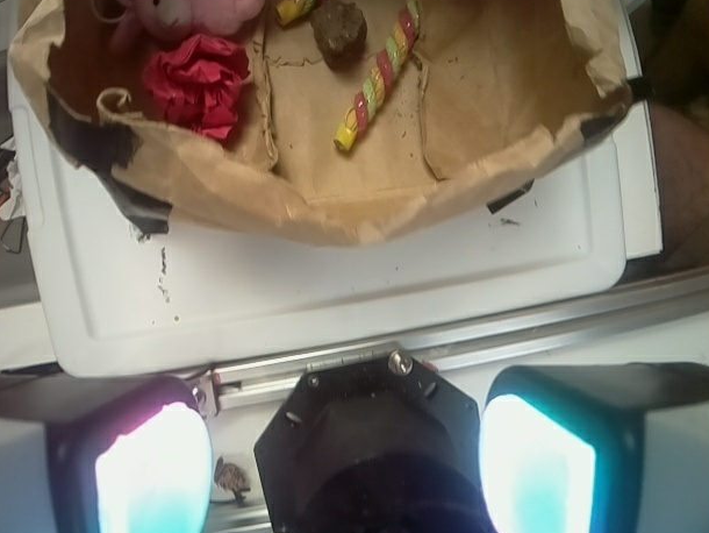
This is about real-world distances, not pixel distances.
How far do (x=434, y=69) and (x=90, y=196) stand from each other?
0.827ft

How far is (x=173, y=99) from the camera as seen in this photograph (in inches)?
8.02

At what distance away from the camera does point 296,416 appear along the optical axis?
261mm

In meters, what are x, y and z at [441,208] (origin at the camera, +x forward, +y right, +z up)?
(0.138, 0.031, 0.020)

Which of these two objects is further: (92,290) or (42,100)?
(92,290)

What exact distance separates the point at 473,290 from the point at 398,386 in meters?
0.09

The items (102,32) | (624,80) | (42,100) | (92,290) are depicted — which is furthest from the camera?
(92,290)

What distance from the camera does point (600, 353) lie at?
29.1 cm

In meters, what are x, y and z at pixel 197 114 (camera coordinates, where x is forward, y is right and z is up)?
(0.224, -0.095, 0.092)

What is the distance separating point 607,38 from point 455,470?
0.681 feet

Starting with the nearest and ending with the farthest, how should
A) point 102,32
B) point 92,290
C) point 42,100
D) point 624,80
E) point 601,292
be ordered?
point 42,100 < point 624,80 < point 102,32 < point 92,290 < point 601,292

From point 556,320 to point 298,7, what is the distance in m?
0.28

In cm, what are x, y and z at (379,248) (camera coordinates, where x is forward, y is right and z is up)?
(27.0, 1.7, 1.3)

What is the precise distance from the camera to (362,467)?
191 millimetres

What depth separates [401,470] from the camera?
0.19 meters

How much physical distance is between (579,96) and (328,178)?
15.0 cm

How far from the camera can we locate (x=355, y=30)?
9.09 inches

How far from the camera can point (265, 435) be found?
26.3 centimetres

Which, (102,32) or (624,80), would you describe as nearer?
(624,80)

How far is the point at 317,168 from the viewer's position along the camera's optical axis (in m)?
0.26

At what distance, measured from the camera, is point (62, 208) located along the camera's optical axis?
24.0 cm

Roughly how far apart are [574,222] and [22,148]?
1.293 feet

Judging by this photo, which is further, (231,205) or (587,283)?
(587,283)
